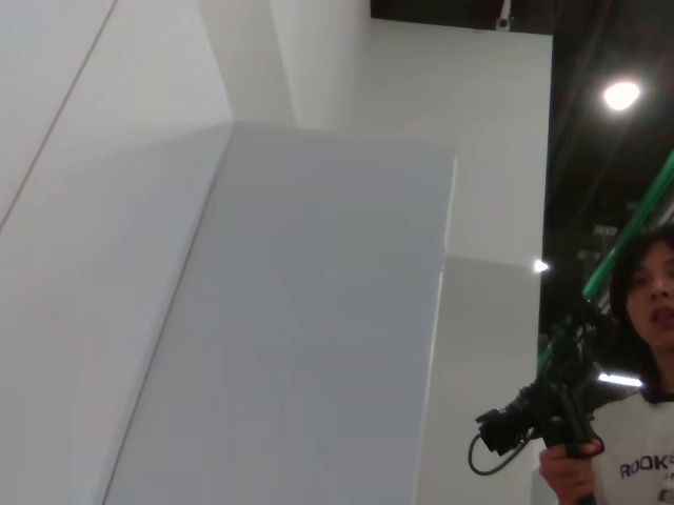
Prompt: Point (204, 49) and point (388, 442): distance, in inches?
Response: Approximately 24.4 in.

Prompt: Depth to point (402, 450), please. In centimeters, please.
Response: Approximately 85.2 cm.

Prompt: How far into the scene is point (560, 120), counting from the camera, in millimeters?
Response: Approximately 4399 mm.

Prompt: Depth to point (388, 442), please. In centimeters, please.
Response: Approximately 85.6 cm.

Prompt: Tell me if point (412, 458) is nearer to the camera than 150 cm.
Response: Yes.

